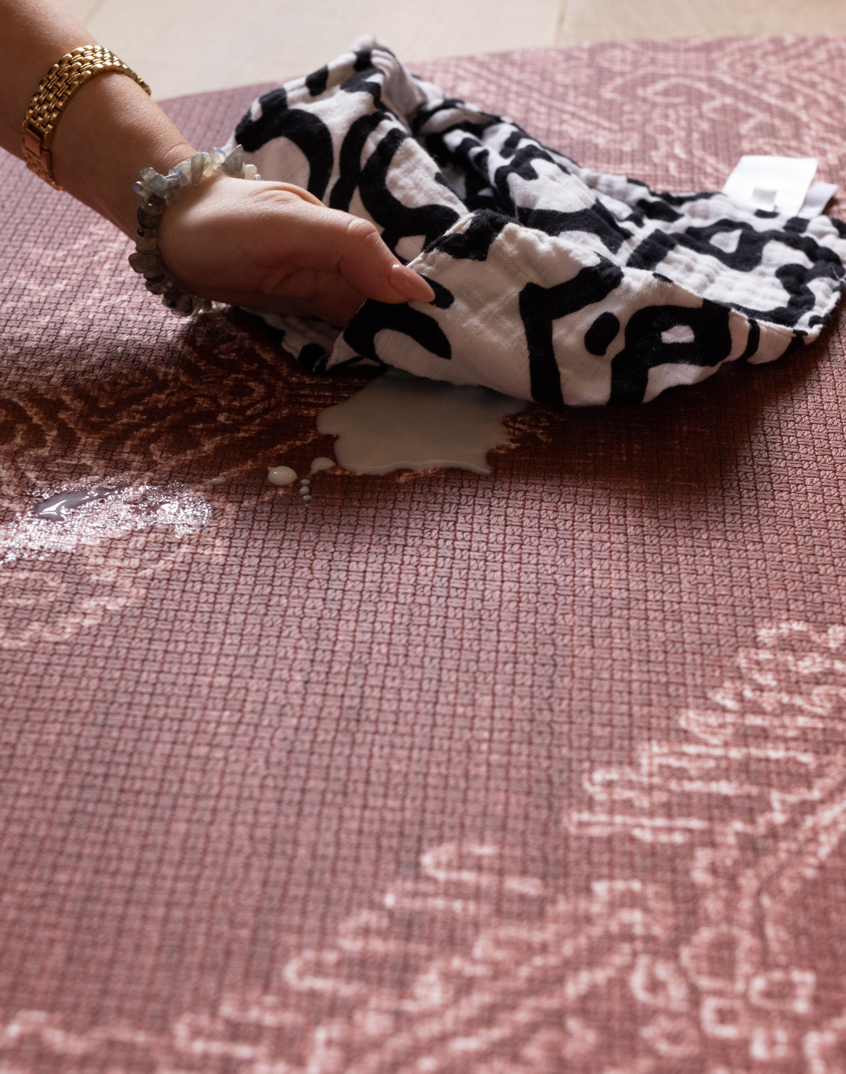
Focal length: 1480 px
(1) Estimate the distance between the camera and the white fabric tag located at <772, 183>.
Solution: Approximately 724 millimeters.
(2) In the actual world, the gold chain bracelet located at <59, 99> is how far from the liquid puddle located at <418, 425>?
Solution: Around 209 millimeters.
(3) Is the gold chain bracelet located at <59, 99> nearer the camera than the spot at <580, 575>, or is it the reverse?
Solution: The spot at <580, 575> is the nearer one.
